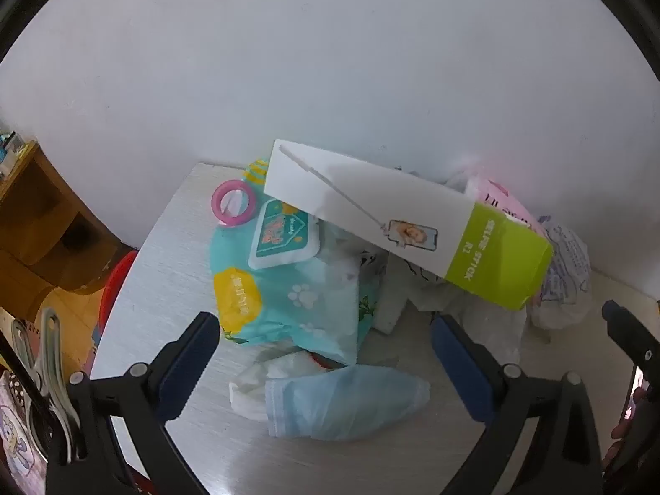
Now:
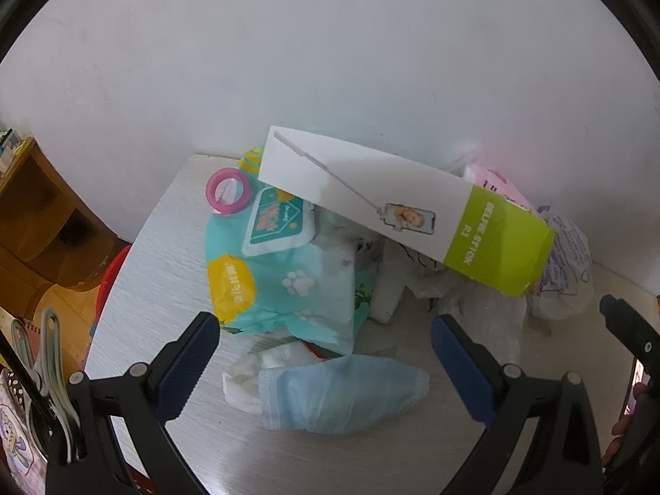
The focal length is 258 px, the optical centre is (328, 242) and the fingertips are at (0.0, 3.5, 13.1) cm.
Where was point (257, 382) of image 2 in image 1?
[263, 391]
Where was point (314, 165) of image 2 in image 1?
[320, 181]
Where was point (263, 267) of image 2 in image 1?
[269, 280]
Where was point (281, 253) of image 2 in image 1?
[286, 266]
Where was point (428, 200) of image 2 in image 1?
[430, 217]
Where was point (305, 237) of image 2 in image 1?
[310, 251]
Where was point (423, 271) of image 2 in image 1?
[425, 284]
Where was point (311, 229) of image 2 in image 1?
[316, 242]
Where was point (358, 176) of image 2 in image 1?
[363, 192]
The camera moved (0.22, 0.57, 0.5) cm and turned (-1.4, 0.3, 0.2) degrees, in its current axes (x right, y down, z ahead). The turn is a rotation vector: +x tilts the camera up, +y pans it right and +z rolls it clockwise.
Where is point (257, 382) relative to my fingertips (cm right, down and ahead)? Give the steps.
Match in image 1: (263, 391)
Lens distortion: too large to triangulate
Depth by eye ≈ 17.2 cm
Right of the camera ≈ -5.5 cm
Down from the camera ≈ 10.7 cm
Offset = (right, down, depth) - fingertips = (-5.5, 10.7, 17.2) - (0.0, 3.5, 13.1) = (-5.5, 7.2, 4.1) cm
Would the fingertips close on that exact spot? no
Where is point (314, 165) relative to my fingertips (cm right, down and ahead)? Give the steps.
Match in image 1: (320, 181)
Lens distortion: small
Corrected for the turn = (320, 181) rotated by (1.4, -0.3, -0.2) degrees = (318, 174)
Parallax in y = 174 - 165 = 9 px, too small to triangulate
Depth by eye ≈ 18.4 cm
Right of the camera ≈ -1.0 cm
Down from the camera ≈ -5.7 cm
Offset = (right, down, depth) - fingertips = (-1.0, -5.7, 18.4) - (0.0, 3.5, 13.1) = (-1.0, -9.2, 5.3) cm
Would the fingertips close on that exact spot? no
